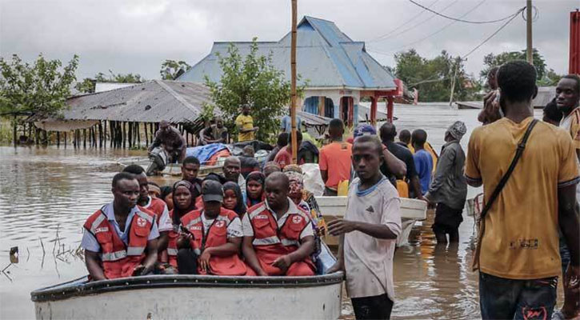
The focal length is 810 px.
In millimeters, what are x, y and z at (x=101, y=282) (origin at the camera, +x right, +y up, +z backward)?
(-1286, -836, -5520)

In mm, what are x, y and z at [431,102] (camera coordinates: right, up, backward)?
(13385, 5407, -76625)

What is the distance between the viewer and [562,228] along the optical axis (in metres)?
4.13

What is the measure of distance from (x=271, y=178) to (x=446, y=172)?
16.4 feet

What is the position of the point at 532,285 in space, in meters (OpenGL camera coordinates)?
(1.22, -0.63, -4.07)

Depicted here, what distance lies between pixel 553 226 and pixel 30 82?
41202mm

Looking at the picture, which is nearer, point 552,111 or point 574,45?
point 552,111

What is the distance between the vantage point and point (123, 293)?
5.47m

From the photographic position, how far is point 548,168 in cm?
402

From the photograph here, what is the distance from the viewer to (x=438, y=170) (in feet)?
34.7

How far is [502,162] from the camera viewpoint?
159 inches

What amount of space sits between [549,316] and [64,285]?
3.45 metres

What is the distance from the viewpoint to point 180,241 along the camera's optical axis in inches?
254

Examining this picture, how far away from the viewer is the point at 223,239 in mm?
6371

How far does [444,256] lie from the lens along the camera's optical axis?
35.4 ft

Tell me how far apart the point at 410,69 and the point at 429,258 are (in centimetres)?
6823

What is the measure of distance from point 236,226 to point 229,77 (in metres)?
20.9

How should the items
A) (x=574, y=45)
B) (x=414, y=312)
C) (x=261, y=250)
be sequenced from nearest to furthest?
(x=261, y=250), (x=414, y=312), (x=574, y=45)

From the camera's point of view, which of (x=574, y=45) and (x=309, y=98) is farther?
(x=309, y=98)

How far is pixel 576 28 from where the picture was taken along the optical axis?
46.1 ft

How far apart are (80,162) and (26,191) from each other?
35.9ft

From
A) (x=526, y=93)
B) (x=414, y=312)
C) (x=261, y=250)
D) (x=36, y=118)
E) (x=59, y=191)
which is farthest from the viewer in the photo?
(x=36, y=118)
